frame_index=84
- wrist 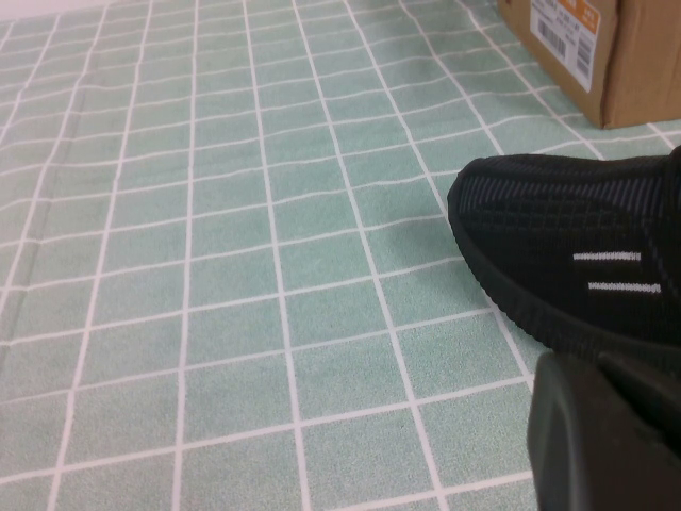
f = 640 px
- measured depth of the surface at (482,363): 0.27 meters
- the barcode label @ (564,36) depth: 0.42 meters
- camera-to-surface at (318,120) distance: 0.44 meters
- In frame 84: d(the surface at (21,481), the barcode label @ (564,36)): 0.40 meters
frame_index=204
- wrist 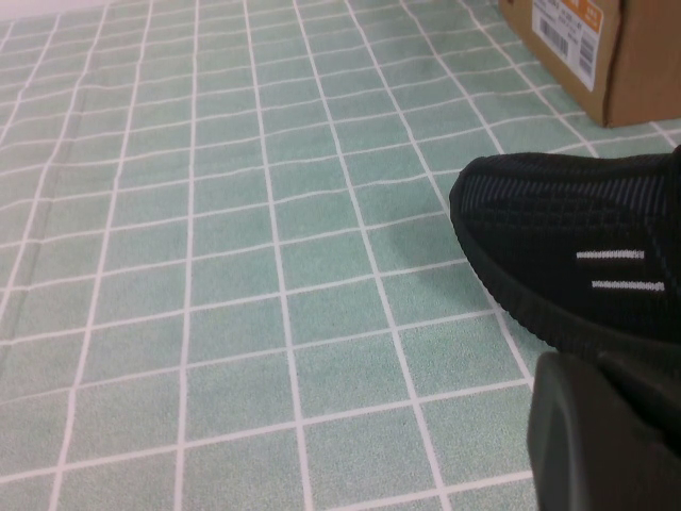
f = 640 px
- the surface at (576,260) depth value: 0.26 meters
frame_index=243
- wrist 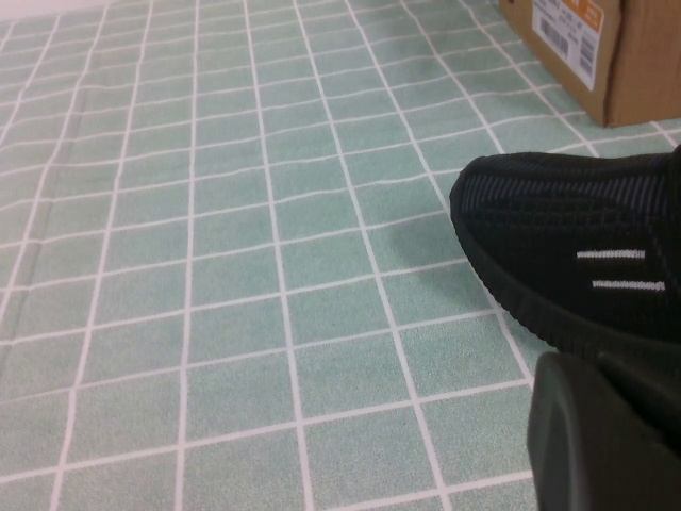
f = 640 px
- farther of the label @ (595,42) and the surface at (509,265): the label @ (595,42)
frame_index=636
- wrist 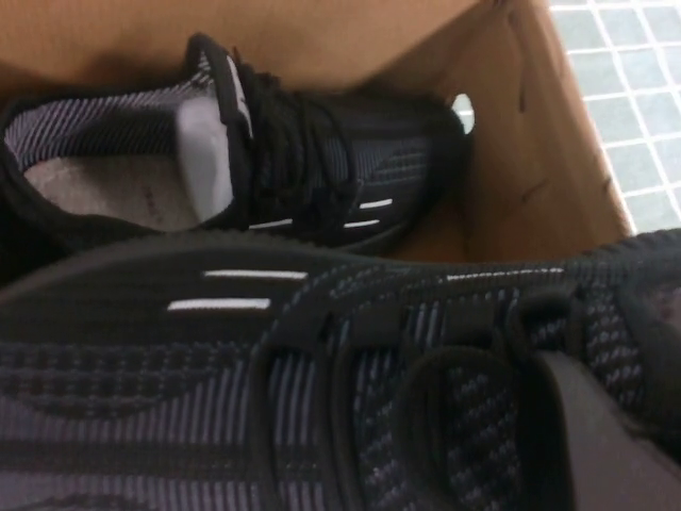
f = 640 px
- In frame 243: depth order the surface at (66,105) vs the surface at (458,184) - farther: the surface at (66,105)
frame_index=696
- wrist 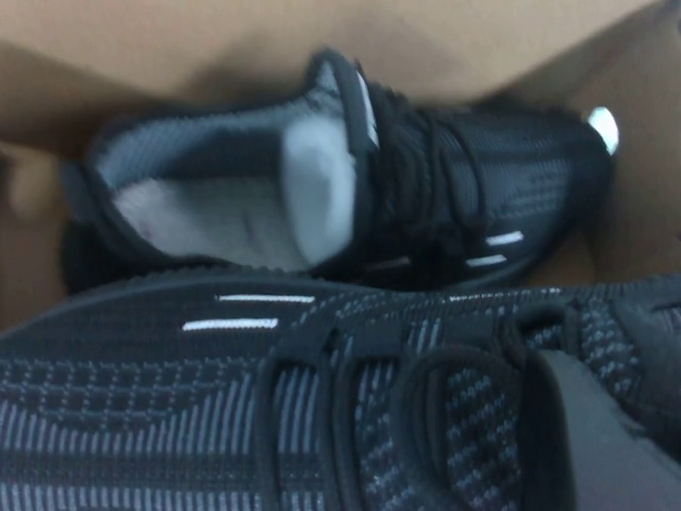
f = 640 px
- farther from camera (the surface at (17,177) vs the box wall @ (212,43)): the surface at (17,177)
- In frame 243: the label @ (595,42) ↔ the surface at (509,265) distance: 0.19 meters
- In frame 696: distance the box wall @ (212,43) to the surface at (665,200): 0.21 meters
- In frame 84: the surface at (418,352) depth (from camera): 0.28 meters
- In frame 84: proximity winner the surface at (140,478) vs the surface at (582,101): the surface at (140,478)
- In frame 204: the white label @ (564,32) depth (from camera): 0.42 meters
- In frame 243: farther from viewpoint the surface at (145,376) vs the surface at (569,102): the surface at (569,102)
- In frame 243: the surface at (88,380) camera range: 0.29 meters
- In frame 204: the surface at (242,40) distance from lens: 0.56 meters
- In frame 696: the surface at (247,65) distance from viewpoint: 0.27 meters
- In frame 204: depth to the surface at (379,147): 0.41 meters
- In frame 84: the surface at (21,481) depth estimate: 0.25 meters
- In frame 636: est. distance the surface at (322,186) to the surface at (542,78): 0.12 meters
